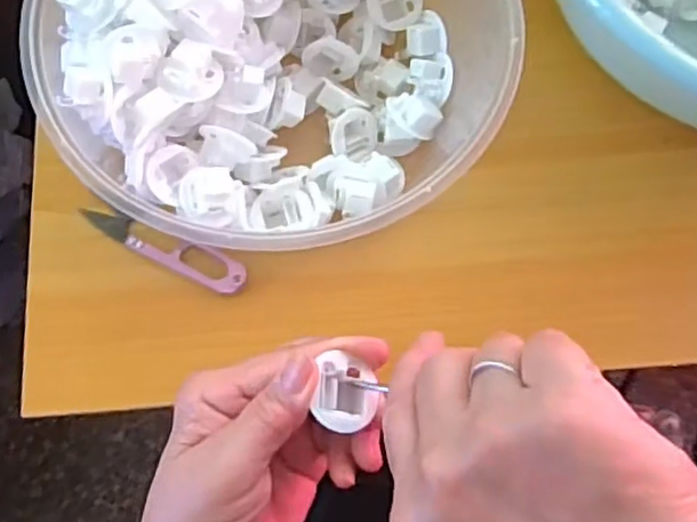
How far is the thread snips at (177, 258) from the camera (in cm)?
39.9
